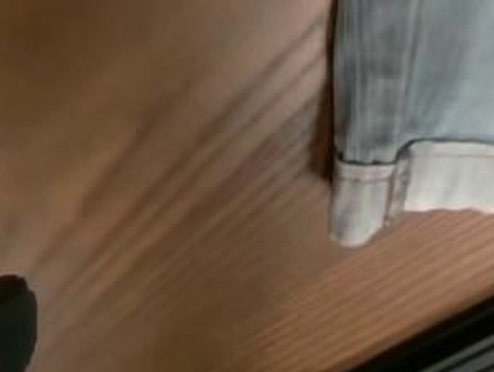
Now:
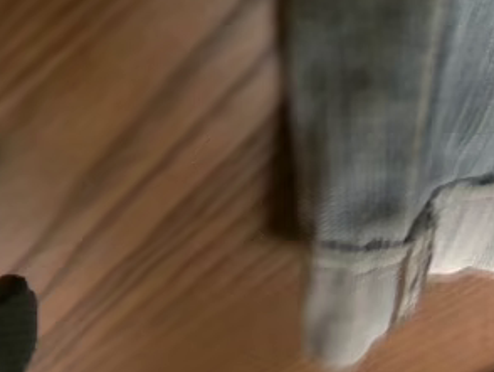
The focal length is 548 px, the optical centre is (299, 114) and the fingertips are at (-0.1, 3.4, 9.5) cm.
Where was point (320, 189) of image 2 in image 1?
[346, 128]
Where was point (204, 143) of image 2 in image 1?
[282, 106]
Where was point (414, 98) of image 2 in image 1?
[398, 76]
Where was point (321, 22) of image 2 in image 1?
[353, 36]
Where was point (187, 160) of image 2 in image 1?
[269, 116]
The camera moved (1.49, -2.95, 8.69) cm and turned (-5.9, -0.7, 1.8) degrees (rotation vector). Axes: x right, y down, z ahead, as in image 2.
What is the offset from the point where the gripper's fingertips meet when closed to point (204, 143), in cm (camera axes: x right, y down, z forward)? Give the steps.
Same point in image 1: (282, 106)
Lens distortion: small
With the camera's turn undone = (282, 106) rotated by (5.9, 0.7, -1.8) degrees = (287, 50)
Parallax in y = 50 − 143 = -93 px
Pixels from centre = 50 − 114 = -64 px
Depth = (focal length × move down − pixels from centre × move ahead) / parallax = (548 × (-2.95) − (-64) × 8.69) / (-93) = (-1616.6 − (-556.16)) / (-93) = -1060.44 / (-93) = 11.4 cm
Right of the camera = (x − centre x) × depth / focal length = (204 − 299) × 11.4 / 548 = -2.0 cm
Down from the camera = (y − centre y) × depth / focal length = (143 − 114) × 11.4 / 548 = 0.6 cm
From the fingertips = (right, down, depth) − fingertips = (-2.0, 0.6, 11.4) − (-0.1, 3.4, 9.5) = (-1.9, -2.8, 1.9) cm
Between the fingers? no
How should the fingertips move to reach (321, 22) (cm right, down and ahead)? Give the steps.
Same point in image 1: (353, 36)
Lens distortion: small
With the camera's turn undone = (353, 36) rotated by (5.9, 0.7, -1.8) degrees = (358, -25)
Parallax in y = -25 − 22 = -47 px
Pixels from centre = -25 − 114 = -139 px
Depth = (focal length × move down − pixels from centre × move ahead) / parallax = (548 × (-2.95) − (-139) × 8.69) / (-47) = (-1616.6 − (-1207.91)) / (-47) = -408.69 / (-47) = 8.7 cm
Right of the camera = (x − centre x) × depth / focal length = (321 − 299) × 8.7 / 548 = 0.3 cm
Down from the camera = (y − centre y) × depth / focal length = (22 − 114) × 8.7 / 548 = -1.5 cm
From the fingertips = (right, down, depth) − fingertips = (0.3, -1.5, 8.7) − (-0.1, 3.4, 9.5) = (0.4, -4.9, -0.8) cm
Between the fingers? no
